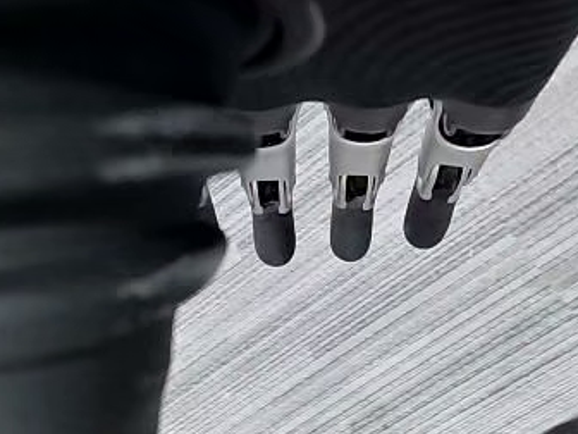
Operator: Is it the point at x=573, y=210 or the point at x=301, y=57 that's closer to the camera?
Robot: The point at x=301, y=57
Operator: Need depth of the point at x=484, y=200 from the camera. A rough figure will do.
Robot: About 56 cm
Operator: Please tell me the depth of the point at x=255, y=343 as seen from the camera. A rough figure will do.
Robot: About 65 cm
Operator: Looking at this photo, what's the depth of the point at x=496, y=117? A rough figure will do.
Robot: About 10 cm
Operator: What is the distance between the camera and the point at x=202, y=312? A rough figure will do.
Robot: About 70 cm
